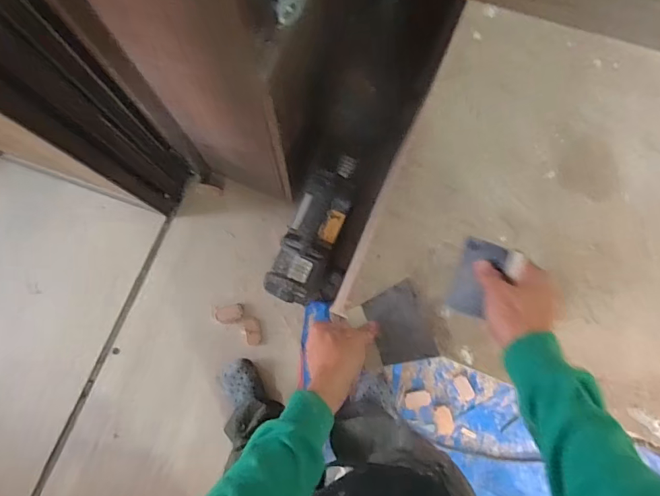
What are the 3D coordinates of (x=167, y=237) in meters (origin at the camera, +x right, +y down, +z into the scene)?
(-0.493, -0.032, 1.342)

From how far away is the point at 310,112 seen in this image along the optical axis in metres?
1.202

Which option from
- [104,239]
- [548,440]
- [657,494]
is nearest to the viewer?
[657,494]

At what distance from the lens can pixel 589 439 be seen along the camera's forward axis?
353mm

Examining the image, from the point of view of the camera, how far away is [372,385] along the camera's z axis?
1294 millimetres

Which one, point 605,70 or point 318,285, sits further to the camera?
point 318,285

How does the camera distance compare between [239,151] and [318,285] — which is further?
[318,285]

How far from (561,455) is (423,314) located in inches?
9.95

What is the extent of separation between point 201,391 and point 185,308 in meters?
0.256

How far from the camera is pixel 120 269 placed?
1473 mm

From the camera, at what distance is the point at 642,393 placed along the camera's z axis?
1.960 ft

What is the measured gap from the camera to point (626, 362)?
23.75 inches

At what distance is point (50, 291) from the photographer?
54.75 inches

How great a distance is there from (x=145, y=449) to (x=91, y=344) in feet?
1.283

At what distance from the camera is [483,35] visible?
0.655 meters

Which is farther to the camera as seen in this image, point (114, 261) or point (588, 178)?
point (114, 261)

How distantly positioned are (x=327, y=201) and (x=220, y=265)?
1.414 feet

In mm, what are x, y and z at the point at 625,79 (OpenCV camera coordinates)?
(436, -248, 653)

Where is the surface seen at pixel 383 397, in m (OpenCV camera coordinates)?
(0.155, 0.435, 1.285)

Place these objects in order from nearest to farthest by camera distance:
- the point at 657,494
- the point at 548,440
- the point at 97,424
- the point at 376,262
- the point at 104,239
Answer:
the point at 657,494 → the point at 548,440 → the point at 376,262 → the point at 97,424 → the point at 104,239

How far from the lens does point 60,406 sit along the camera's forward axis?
1444mm

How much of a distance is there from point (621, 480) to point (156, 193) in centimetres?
117.3

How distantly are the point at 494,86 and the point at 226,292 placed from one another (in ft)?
3.148
